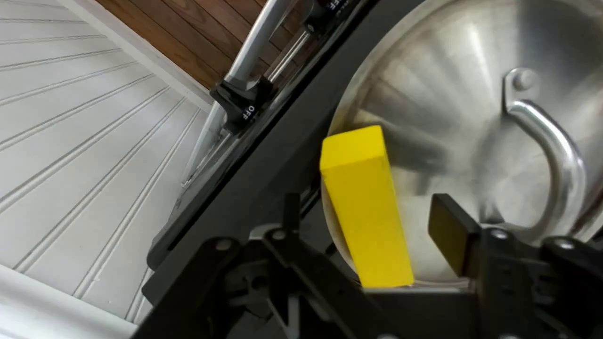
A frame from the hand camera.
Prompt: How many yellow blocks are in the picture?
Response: There is one yellow block.

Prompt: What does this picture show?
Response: A robot gripper is over a stove, near a yellow block resting on a round metal lid with a handle.

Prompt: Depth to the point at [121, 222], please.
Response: I'd say 14.1 inches.

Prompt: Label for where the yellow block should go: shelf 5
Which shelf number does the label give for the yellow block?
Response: The label says shelf 5.

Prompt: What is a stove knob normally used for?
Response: Controlling the heat of a burner.

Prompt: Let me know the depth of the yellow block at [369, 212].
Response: Roughly 5.9 inches from the viewpoint.

